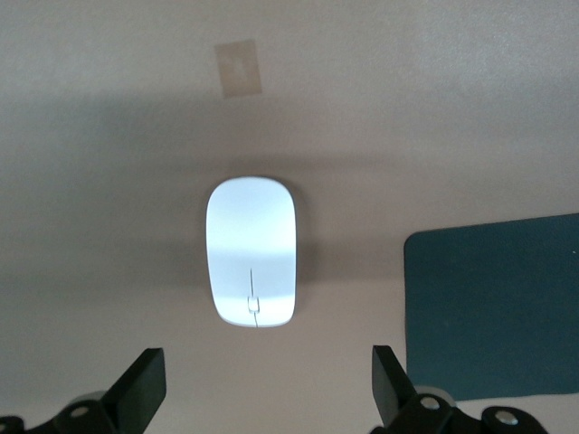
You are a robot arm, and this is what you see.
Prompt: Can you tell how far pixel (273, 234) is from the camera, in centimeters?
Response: Approximately 23 centimeters.

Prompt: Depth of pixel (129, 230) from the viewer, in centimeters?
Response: Approximately 25 centimeters.

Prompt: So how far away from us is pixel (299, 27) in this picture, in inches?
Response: Approximately 8 inches.

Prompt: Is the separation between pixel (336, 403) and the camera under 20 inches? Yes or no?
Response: Yes.

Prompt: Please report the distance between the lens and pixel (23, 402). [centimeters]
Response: Approximately 31 centimeters.

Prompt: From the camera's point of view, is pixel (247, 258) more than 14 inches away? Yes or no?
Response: No.

